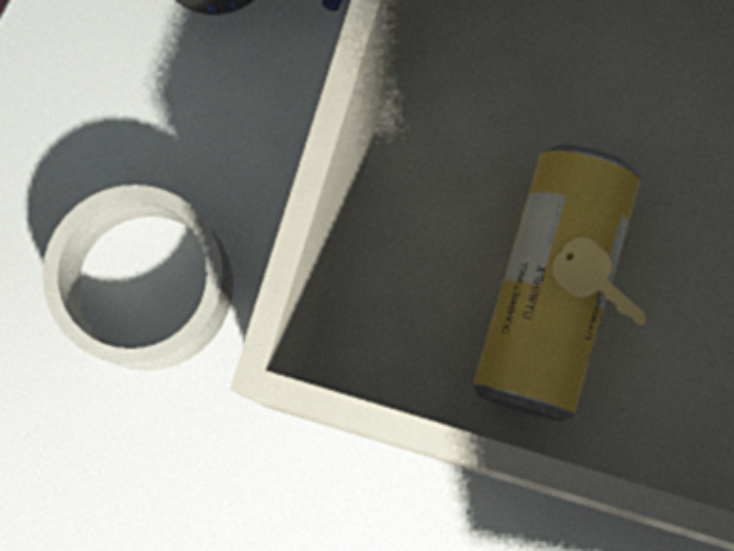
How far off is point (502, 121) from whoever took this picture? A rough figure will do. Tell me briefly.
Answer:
By my estimate, point (502, 121) is 75 centimetres from the camera.
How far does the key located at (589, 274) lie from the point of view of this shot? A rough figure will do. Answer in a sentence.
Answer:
From where the picture was taken, the key located at (589, 274) is about 68 centimetres away.
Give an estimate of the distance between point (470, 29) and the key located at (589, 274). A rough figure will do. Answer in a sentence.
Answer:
The direct distance between point (470, 29) and the key located at (589, 274) works out to 16 centimetres.
